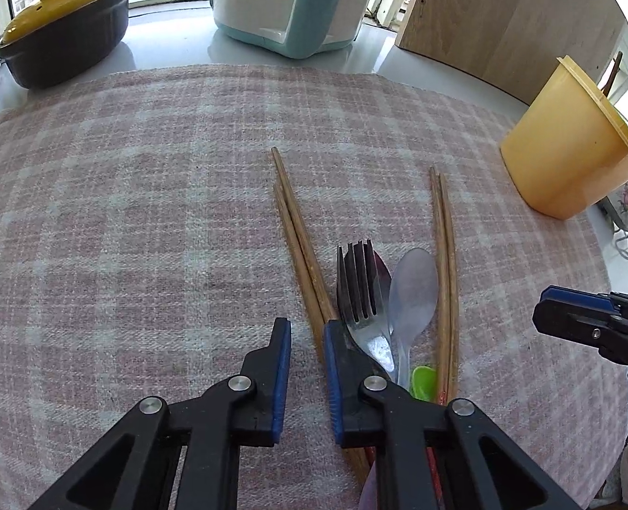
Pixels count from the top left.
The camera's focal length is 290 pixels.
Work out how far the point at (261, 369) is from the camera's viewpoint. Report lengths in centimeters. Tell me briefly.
From where the picture was taken, the point at (261, 369) is about 8.8 cm away.
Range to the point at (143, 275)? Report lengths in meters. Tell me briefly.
The range from the camera to the point at (143, 275) is 0.125 m.
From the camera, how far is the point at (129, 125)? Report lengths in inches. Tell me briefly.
Measured from the camera, the point at (129, 125) is 6.2 in away.
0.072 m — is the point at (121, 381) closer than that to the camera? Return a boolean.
false
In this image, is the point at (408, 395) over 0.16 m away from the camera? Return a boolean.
false
